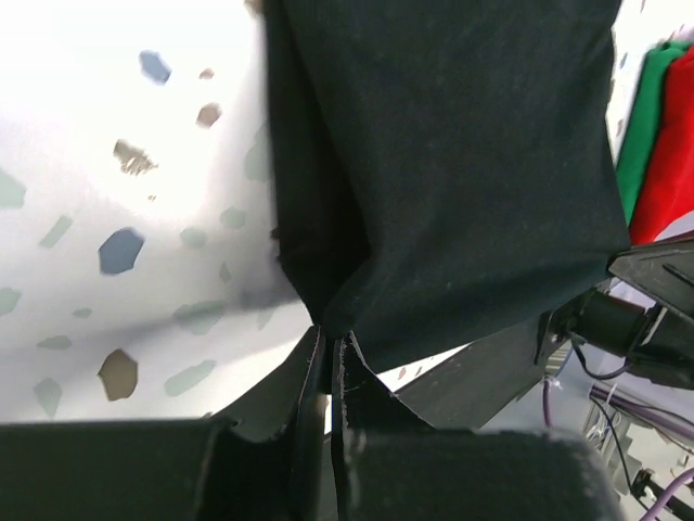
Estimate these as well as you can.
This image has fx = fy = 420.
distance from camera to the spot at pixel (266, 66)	0.14 metres
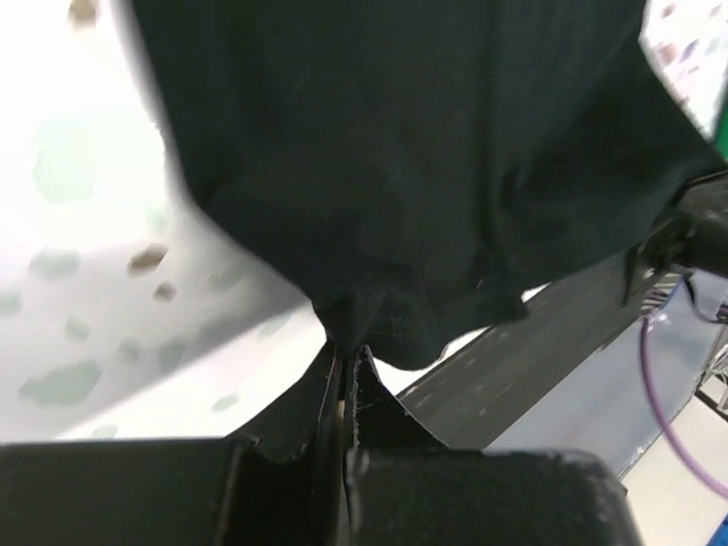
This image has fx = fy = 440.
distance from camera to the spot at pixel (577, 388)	0.41 metres
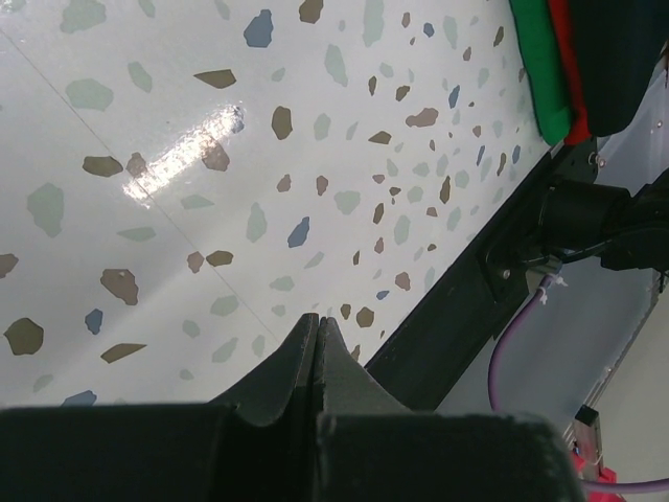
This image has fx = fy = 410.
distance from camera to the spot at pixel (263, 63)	0.19 metres
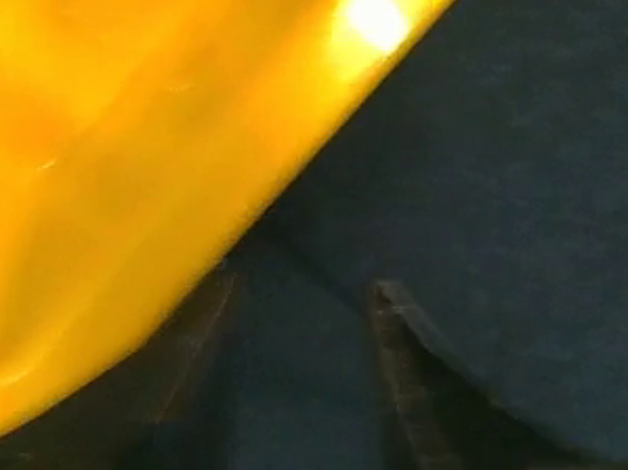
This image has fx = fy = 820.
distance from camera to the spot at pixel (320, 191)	0.18 metres
